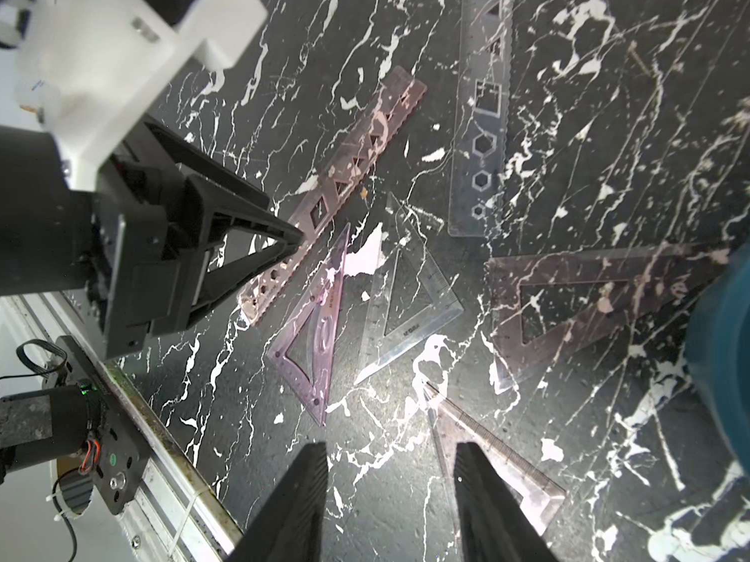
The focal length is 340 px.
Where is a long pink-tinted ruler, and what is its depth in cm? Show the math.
Pixel: (401, 92)
Edge pixels: (243, 315), (411, 75)
Size in pixels = √((411 - 243)² + (315 - 75)²) = 293 px
Physical size ≈ 21.3 cm
Depth = focal length × physical size / size in pixels = 340 × 21.3 / 293 = 24.7 cm
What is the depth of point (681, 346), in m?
0.153
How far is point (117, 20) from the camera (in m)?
0.110
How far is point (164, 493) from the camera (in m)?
0.297
